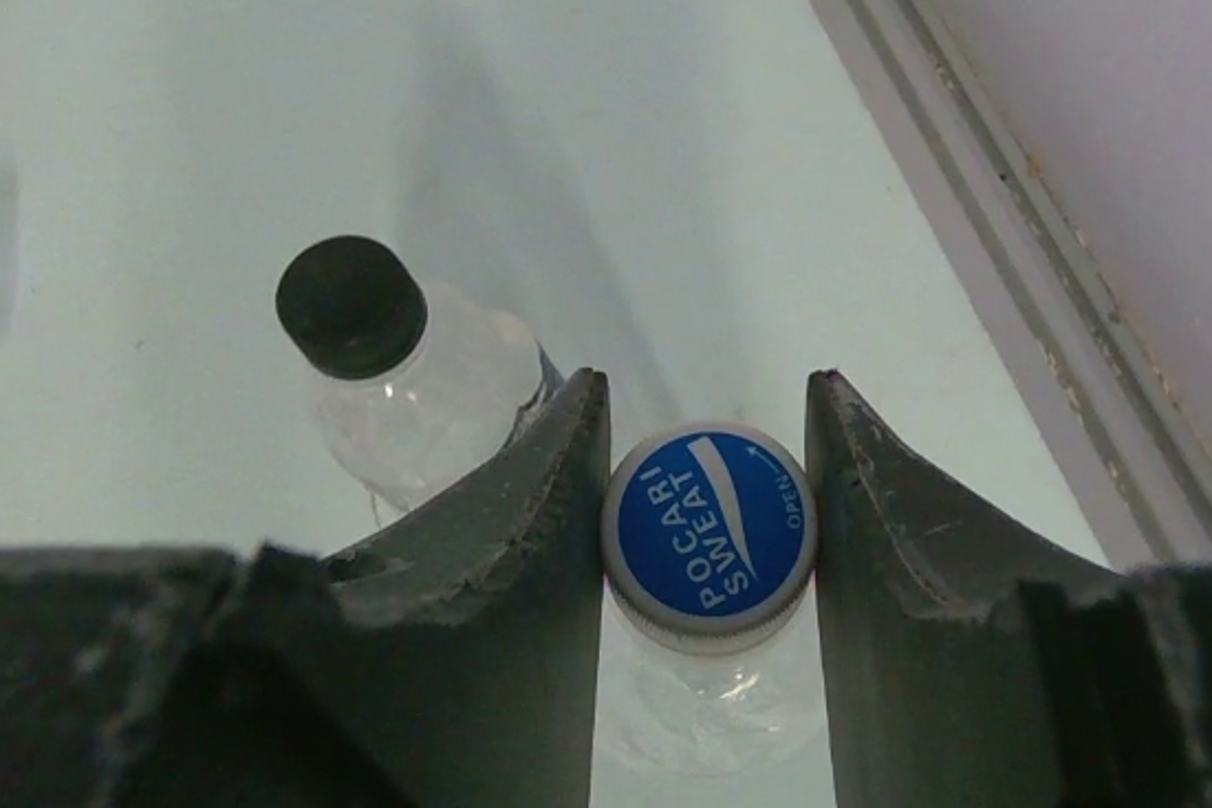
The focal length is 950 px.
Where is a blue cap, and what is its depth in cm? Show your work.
Position in the image: (710, 520)
Endpoints: (709, 423), (709, 652)
Size in pixels = 652 − 423 = 229 px
Actual size ≈ 2.9 cm
Distance = focal length × actual size / size in pixels = 950 × 2.9 / 229 = 12.0 cm
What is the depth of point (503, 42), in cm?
44.6
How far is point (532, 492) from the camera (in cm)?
9.7
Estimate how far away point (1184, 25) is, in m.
0.34
